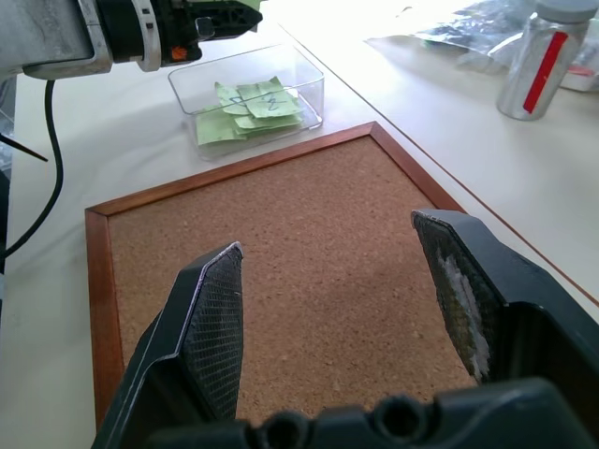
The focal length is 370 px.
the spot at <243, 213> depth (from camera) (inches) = 12.5
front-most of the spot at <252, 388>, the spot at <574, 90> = spot at <252, 388>
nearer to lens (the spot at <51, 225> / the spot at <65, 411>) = spot at <65, 411>
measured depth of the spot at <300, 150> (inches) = 14.5
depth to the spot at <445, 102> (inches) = 16.3
